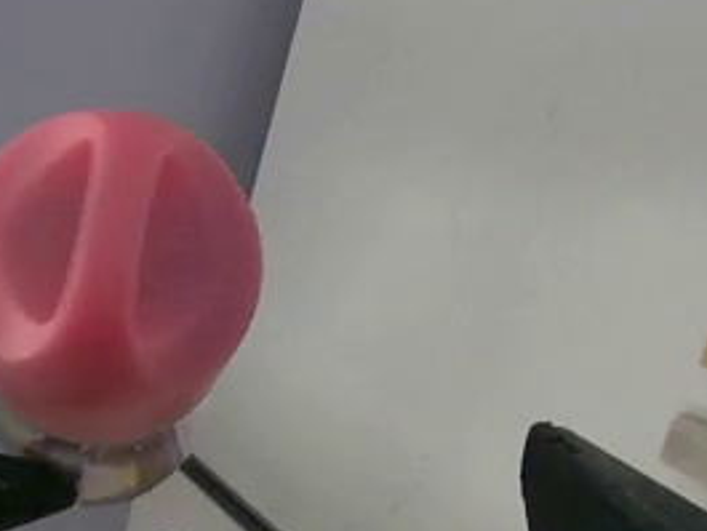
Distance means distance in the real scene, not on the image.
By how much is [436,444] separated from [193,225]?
40.4 centimetres

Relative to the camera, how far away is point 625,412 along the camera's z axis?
1.422ft

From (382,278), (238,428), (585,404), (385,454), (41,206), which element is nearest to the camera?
(41,206)

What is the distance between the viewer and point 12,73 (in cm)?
70.6

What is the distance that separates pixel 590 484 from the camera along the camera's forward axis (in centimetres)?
12.2

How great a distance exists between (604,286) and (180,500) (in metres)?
0.399

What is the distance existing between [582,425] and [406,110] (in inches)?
9.30

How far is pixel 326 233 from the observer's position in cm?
66.1

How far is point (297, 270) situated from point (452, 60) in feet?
0.573

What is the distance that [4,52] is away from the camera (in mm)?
701

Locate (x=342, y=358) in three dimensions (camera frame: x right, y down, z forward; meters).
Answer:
(-0.007, 0.055, 0.617)

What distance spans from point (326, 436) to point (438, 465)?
4.24 inches

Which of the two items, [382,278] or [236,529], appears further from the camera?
[236,529]

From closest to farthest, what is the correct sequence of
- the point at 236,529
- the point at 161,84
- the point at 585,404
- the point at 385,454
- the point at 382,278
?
the point at 585,404 < the point at 385,454 < the point at 382,278 < the point at 236,529 < the point at 161,84

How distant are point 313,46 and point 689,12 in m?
0.324

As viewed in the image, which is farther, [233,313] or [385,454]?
[385,454]

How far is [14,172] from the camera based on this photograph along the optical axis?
0.441 ft

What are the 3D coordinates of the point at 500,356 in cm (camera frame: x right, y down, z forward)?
(6.9, 4.3, 50.4)

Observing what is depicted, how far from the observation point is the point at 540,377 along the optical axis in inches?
18.81

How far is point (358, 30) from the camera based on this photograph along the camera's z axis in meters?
0.680

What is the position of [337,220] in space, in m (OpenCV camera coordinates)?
(-0.011, -0.027, 0.651)

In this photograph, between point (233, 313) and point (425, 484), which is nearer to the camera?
point (233, 313)

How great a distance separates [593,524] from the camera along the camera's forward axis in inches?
4.75
